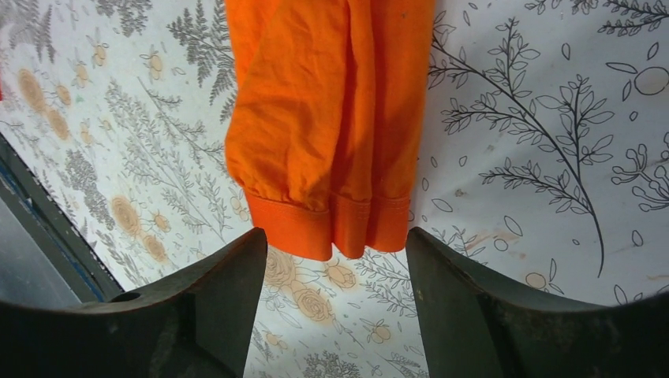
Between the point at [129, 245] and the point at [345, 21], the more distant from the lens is the point at [129, 245].
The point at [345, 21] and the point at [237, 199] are 14.6 centimetres apart.
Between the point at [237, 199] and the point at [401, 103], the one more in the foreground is the point at [401, 103].
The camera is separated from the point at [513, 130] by 13.8 centimetres.
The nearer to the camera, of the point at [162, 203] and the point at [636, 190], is the point at [636, 190].
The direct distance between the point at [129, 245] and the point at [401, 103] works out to 31.8 centimetres.
